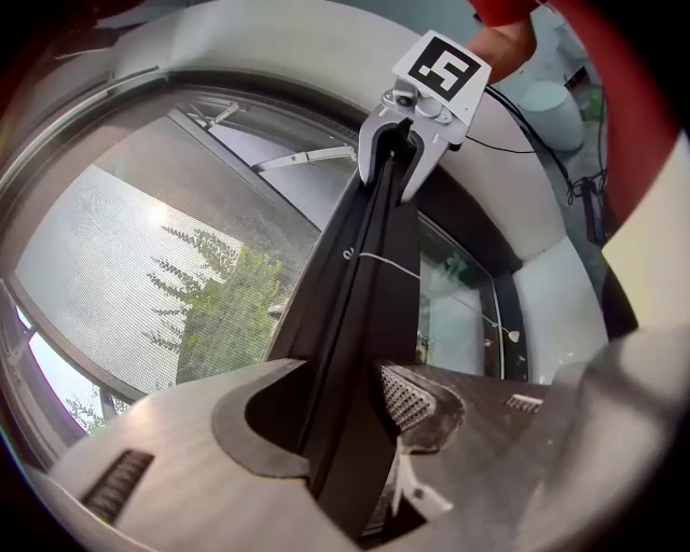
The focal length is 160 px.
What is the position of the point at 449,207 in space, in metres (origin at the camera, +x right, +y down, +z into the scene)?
(0.336, -0.217, 0.440)

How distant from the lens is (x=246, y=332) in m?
0.372

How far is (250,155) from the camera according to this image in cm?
39.7

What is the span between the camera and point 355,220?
0.469ft

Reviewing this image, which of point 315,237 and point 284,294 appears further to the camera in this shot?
point 315,237

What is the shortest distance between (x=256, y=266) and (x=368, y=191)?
0.384 m

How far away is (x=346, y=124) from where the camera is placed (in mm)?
283

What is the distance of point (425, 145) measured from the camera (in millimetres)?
145

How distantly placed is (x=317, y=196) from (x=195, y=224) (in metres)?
0.366

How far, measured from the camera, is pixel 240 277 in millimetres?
393

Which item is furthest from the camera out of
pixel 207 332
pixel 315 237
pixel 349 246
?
pixel 315 237

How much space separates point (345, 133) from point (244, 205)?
0.352 metres

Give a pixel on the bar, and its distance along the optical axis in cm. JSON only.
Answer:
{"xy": [361, 280], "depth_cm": 12.1}

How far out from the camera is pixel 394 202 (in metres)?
0.175

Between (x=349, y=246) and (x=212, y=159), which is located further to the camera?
(x=212, y=159)

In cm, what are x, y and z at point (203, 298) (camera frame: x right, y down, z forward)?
(-33.1, 5.3, 31.6)

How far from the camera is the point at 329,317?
0.350 feet

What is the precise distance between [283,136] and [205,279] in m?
0.424
